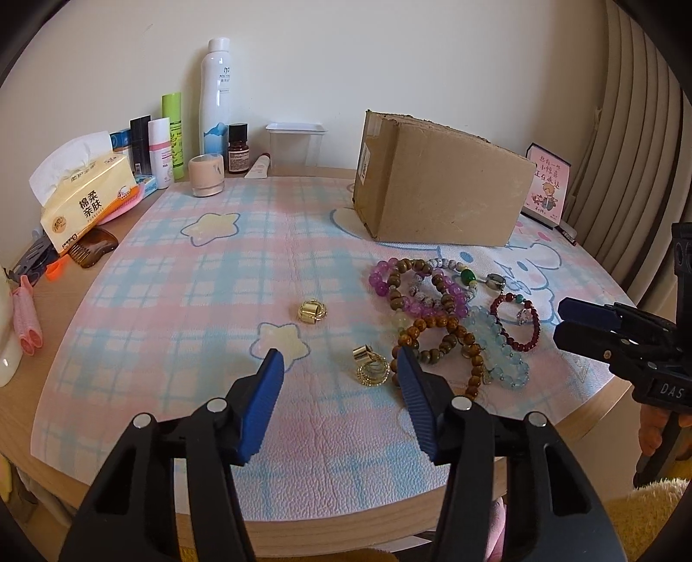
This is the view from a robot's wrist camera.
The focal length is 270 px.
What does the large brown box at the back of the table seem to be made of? It seems to be made of cardboard.
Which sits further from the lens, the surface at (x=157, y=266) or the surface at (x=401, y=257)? The surface at (x=401, y=257)
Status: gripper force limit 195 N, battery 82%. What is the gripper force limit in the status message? The gripper force limit is 195 N.
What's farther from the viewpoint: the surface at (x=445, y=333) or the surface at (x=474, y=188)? The surface at (x=474, y=188)
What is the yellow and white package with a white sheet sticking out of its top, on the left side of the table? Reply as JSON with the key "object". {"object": "pack of tissues"}
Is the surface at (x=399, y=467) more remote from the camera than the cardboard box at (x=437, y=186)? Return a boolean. False
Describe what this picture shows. A wide-angle view shows black gripper fingers over a table with a pastel plaid mat, holding beaded bracelets, gold-coloured jewelry, a box, tissues and some toiletries.
